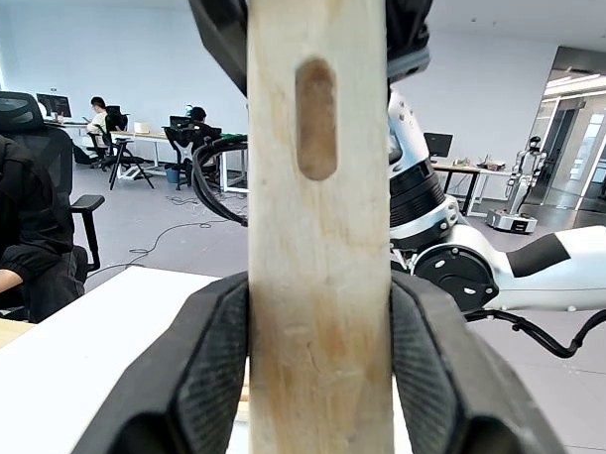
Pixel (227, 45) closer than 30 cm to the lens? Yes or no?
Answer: yes
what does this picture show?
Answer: a robot gripper holds a light wooden board up close to the camera, with a white robot arm and an office space behind it.
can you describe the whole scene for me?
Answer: a pale wooden board fills the middle of the view, gripped between two dark fingers above a white surface. a white and black robot arm is behind it on the right, and someone in dark clothes is partly visible at the left edge. further back is a bright office with desks, monitors, chairs and a couple of people sitting.
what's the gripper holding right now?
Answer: it's holding a flat, pale wooden piece with a rounded slot near the top.
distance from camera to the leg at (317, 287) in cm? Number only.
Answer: 8.1
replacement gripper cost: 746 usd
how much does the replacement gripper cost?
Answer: the replacement gripper costs 746 usd.
